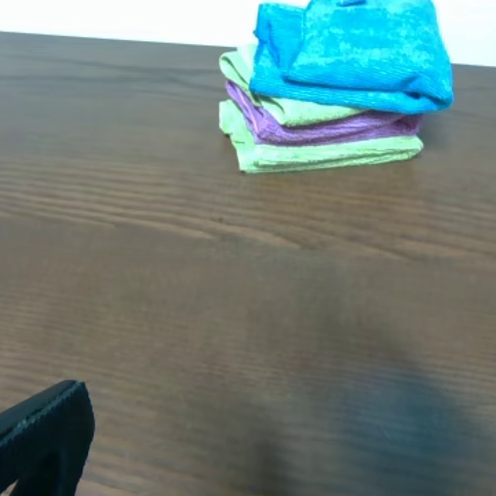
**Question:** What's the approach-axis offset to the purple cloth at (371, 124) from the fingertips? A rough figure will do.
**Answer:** Approximately 0.30 metres.

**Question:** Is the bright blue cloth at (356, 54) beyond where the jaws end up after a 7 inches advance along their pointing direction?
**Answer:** Yes.

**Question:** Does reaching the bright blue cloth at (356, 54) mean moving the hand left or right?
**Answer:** Right, as far as I can tell.

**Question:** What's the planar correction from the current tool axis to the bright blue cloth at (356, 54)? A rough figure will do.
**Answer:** Move the gripper 0.05 metres right and 0.06 metres up.

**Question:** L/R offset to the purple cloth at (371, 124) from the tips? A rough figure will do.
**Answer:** Roughly 0.06 metres right.

